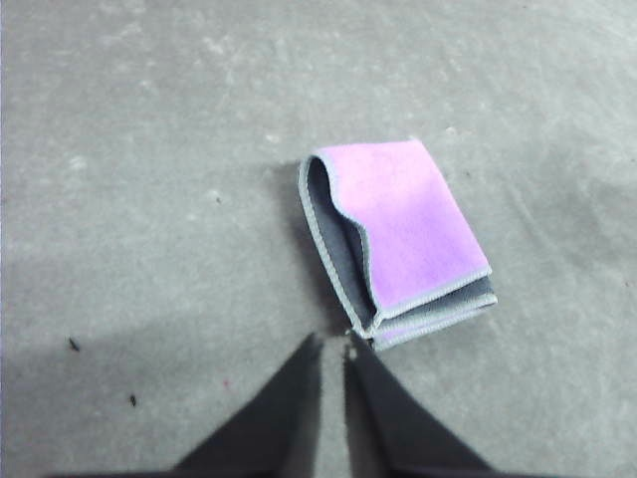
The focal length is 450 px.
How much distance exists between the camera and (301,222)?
301 mm

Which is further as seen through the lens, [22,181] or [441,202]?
[441,202]

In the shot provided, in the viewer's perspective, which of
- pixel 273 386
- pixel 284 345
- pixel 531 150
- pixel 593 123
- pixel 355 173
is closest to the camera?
pixel 273 386

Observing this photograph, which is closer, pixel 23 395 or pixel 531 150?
pixel 23 395

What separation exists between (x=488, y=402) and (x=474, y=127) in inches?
9.87

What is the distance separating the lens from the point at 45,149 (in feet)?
0.854

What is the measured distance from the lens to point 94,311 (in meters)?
0.229

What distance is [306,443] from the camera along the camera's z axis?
89 mm

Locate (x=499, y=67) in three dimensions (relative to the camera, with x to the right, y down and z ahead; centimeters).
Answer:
(18.3, -18.7, 49.7)

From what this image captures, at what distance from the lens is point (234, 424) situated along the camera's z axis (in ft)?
0.263

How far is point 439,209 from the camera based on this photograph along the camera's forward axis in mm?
320

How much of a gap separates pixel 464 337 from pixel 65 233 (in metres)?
0.250

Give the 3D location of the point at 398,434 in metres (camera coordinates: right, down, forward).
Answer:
(0.011, 0.034, 0.078)

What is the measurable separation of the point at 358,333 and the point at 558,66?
18.44 inches

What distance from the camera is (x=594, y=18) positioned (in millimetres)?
678

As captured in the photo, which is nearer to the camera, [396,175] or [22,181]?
[22,181]

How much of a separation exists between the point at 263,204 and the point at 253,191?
11 mm

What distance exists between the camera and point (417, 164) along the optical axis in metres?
0.332

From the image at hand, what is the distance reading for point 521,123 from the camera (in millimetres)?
460

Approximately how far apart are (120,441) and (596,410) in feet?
1.002

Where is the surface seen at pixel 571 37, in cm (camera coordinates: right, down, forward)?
(32.3, -27.0, 61.1)

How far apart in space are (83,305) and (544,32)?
61.3 centimetres

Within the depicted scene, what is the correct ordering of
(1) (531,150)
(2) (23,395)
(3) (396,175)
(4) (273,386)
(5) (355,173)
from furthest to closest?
(1) (531,150) → (3) (396,175) → (5) (355,173) → (2) (23,395) → (4) (273,386)
